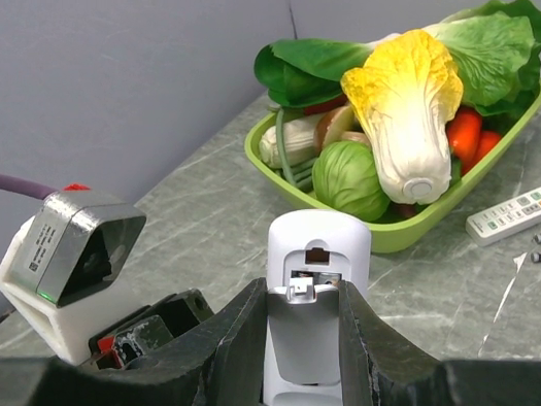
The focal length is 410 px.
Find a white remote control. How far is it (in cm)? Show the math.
Position in the image: (539, 205)
Opposite edges: (522, 195), (534, 224)
Span in the image = sqrt((534 - 522)**2 + (224 - 195)**2) = 31 px
Physical span ~ 3.8 cm
Distance from the camera = focal length * physical span / span in the image = 410 * 3.8 / 31 = 50.3 cm
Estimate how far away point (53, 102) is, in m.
0.50
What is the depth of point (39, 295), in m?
0.15
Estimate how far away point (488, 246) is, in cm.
46.9
